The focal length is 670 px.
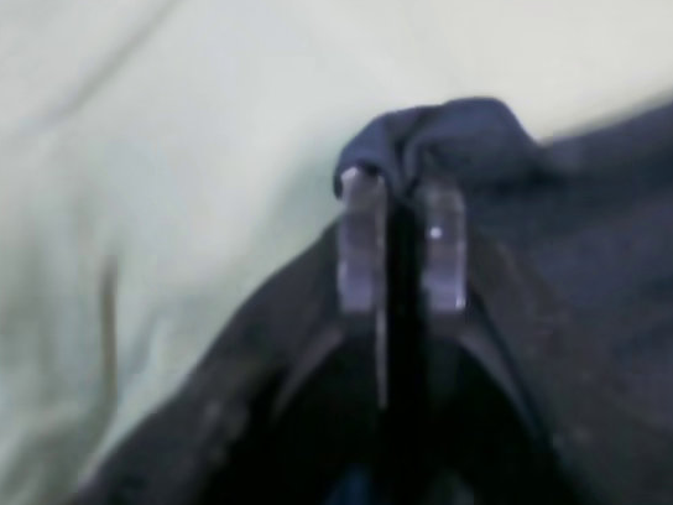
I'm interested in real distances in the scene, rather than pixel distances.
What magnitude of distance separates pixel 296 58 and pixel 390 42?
0.027 meters

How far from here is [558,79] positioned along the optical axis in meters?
0.193

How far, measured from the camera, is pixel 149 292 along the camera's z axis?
0.175 meters

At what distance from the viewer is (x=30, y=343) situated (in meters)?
0.175

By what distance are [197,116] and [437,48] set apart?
0.070m

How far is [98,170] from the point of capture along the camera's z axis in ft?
0.612

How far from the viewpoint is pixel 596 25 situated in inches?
7.77

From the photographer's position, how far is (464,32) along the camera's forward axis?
0.195 m

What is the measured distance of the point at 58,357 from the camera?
0.570 ft

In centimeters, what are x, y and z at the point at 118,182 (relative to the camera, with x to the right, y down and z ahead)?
(-5.7, -1.8, 18.5)

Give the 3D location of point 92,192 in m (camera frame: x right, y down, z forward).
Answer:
(-0.063, -0.016, 0.185)

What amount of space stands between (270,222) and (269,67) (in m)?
0.045

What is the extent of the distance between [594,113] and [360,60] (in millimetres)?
69

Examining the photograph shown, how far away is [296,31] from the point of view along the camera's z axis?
195mm

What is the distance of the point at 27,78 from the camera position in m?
0.194

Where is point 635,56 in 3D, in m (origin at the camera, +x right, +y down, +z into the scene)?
(0.090, -0.059, 0.196)
